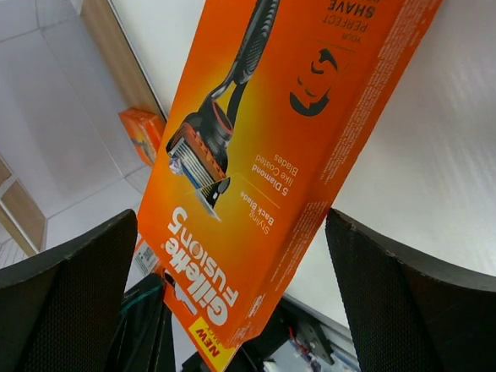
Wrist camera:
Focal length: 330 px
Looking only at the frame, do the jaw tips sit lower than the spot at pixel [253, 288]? no
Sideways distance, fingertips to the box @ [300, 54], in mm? right 27
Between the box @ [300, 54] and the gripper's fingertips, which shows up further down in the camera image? the gripper's fingertips
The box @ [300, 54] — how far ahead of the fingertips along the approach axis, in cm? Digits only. 3.3
